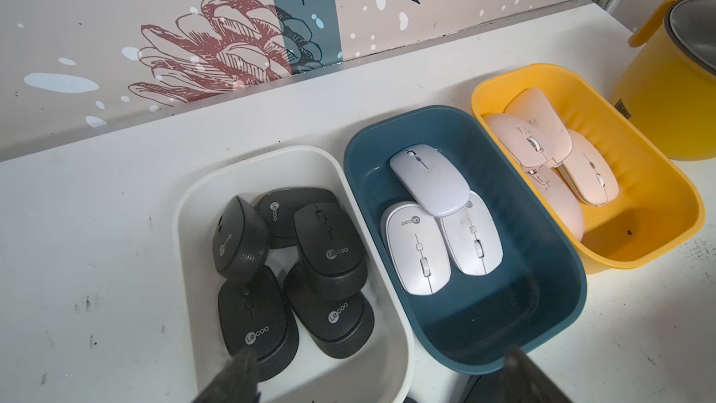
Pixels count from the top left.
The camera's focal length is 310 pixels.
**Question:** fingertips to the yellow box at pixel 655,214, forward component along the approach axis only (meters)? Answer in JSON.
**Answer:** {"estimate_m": 0.238}

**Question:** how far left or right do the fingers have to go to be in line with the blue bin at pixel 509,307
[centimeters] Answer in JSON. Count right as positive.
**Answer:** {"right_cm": 13.4}

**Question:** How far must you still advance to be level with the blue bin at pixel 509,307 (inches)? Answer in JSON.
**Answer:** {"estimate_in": 6.5}

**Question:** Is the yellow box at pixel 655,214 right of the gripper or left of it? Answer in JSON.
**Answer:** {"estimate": "right"}

